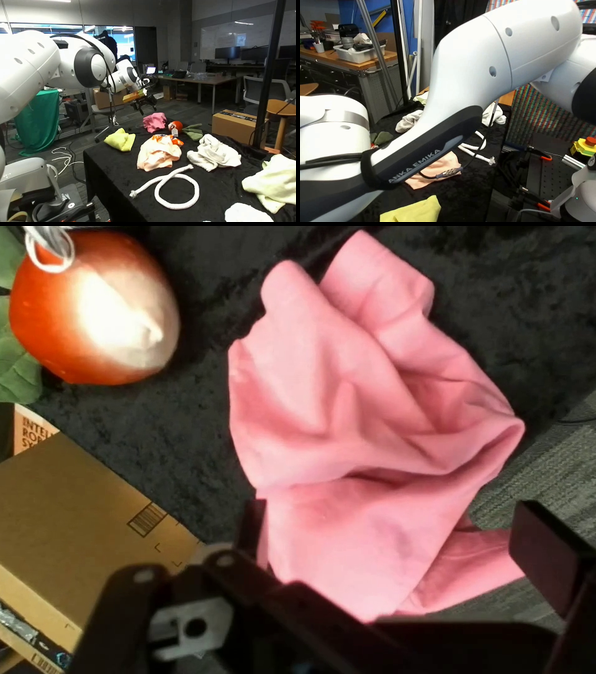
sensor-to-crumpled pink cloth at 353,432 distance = 0.186 meters
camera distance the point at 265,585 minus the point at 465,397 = -0.103 meters
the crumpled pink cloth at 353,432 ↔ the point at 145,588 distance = 0.108 meters
